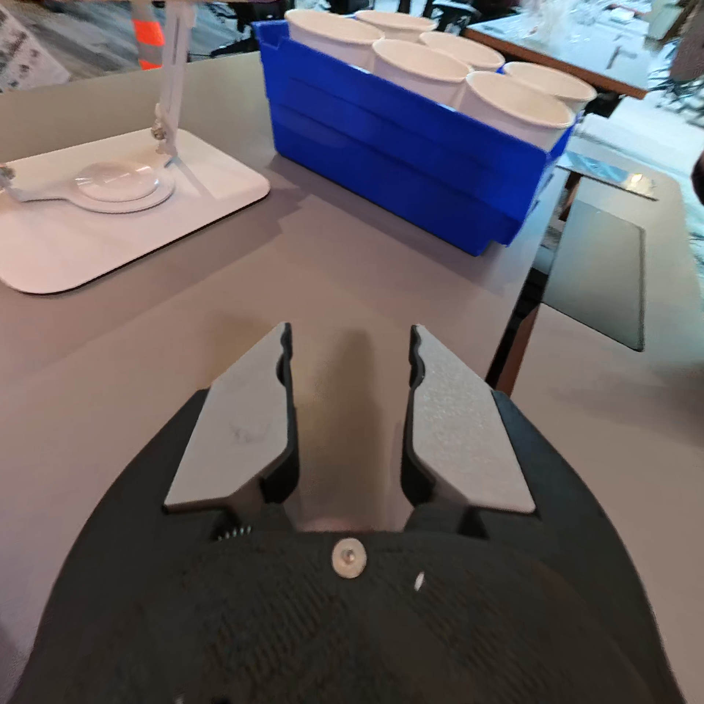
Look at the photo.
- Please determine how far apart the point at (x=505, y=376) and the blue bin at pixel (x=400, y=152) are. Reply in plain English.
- About 0.22 m, straight-line.
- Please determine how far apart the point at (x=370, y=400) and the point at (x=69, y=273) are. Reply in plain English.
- About 0.23 m, straight-line.
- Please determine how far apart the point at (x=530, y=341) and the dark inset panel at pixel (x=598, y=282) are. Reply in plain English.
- About 0.14 m, straight-line.
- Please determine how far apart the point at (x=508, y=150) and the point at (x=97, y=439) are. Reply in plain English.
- About 0.32 m, straight-line.
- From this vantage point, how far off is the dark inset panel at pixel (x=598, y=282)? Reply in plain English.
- I'd say 0.31 m.
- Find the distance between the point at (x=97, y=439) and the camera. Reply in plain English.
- 0.16 m, roughly.
